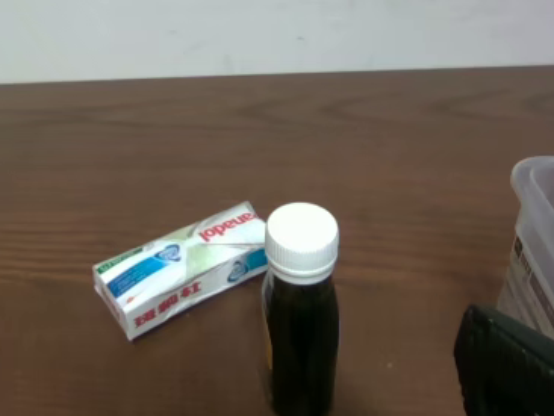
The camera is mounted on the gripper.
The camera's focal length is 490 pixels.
Would the white toothpaste box seen at [162, 277] be in the half of this photo touching the neighbouring image if the neighbour went on the right?
=> no
In standard image coordinates, where y grows downward, which of the white cap seen at [303, 227] or the bottle seen at [300, 306] has the smaller y value?
=> the white cap
